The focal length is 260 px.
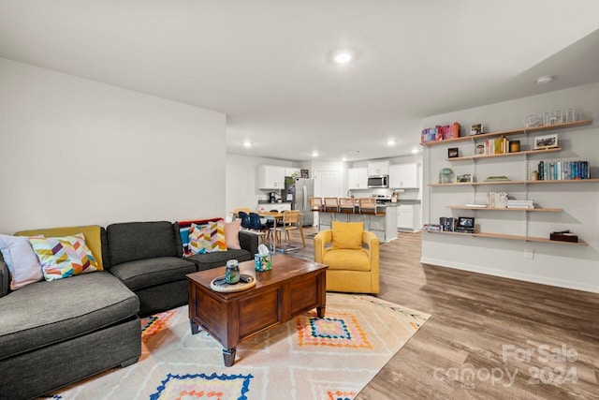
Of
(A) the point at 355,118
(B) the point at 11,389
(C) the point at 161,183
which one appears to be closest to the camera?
(B) the point at 11,389

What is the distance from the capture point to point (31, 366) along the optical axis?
154cm

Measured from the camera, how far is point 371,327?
7.89 ft

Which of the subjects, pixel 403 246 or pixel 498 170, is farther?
pixel 403 246

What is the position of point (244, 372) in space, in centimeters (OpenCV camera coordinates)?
(-38, 118, 180)

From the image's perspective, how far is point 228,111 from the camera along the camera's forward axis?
414 centimetres

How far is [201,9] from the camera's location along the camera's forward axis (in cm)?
187

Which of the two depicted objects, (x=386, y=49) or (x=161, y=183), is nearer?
(x=386, y=49)

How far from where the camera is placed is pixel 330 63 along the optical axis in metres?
2.61

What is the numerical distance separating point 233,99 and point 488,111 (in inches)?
146

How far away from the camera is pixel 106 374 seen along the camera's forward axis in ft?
5.92

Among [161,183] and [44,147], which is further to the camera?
[161,183]

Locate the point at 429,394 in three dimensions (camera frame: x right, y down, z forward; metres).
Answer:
(0.79, 1.19, 1.61)

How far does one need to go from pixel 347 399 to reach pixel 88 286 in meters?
2.10

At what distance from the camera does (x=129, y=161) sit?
3.28 meters

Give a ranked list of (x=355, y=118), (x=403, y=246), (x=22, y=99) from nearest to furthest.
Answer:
1. (x=22, y=99)
2. (x=355, y=118)
3. (x=403, y=246)

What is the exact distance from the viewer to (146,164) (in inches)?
134

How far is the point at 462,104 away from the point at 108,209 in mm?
4949

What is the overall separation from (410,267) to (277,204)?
539 centimetres

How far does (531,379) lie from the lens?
1.74 meters

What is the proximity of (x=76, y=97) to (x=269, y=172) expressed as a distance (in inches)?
227

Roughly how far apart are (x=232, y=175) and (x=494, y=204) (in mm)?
6451

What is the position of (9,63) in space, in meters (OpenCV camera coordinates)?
(-2.83, -1.33, 2.56)
